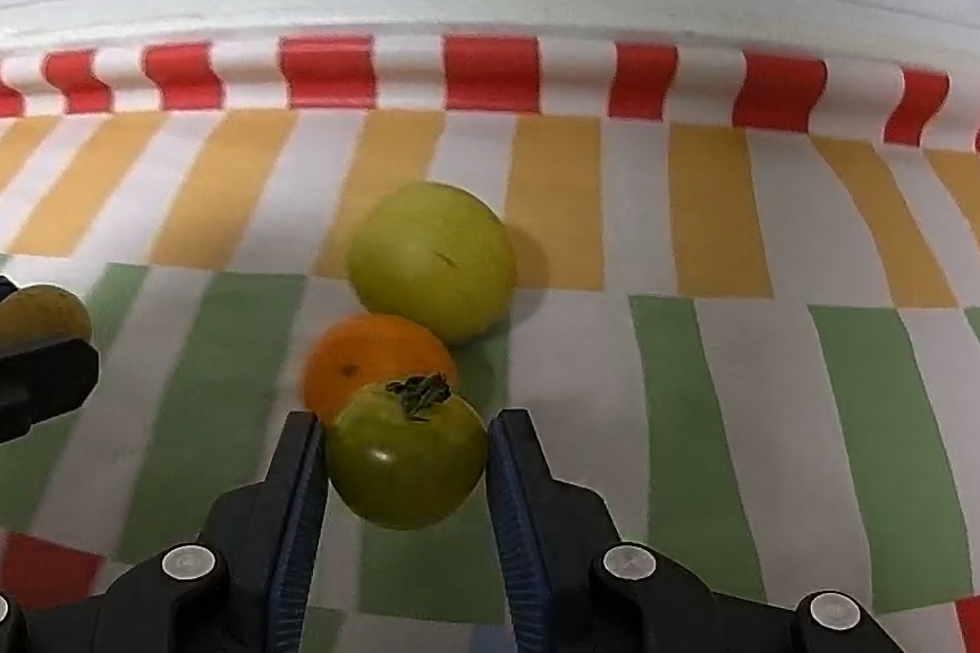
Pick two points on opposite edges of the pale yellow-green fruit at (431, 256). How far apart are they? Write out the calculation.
True size ≈ 4.9 cm
Opposite edges: (359, 226), (513, 291)
Size in pixels = sqrt((513 - 359)^2 + (291 - 226)^2) = 167 px
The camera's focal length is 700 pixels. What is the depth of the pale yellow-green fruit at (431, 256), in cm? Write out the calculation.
Depth = focal length * true size / size in pixels = 700 * 4.9 / 167 = 20.5 cm
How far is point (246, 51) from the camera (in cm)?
30.6
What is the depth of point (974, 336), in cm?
19.5
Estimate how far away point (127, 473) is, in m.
0.19
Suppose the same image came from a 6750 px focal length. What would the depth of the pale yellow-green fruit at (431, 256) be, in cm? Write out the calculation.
Depth = focal length * true size / size in pixels = 6750 * 4.9 / 167 = 198.1 cm
